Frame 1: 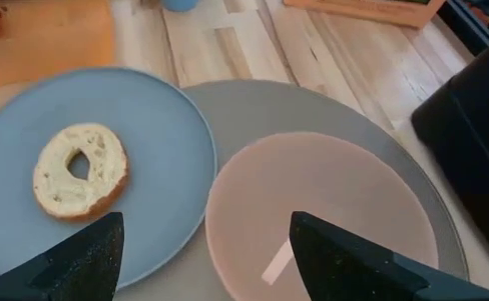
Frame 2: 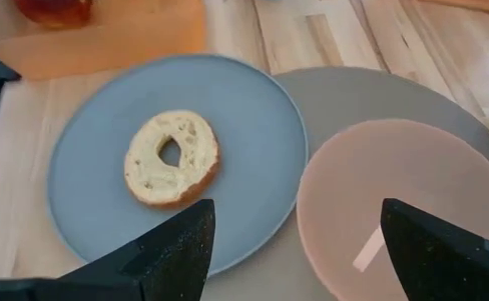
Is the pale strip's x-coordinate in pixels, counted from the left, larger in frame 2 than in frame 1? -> yes
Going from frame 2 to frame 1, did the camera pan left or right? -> right
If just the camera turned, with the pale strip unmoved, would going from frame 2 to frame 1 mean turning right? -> yes
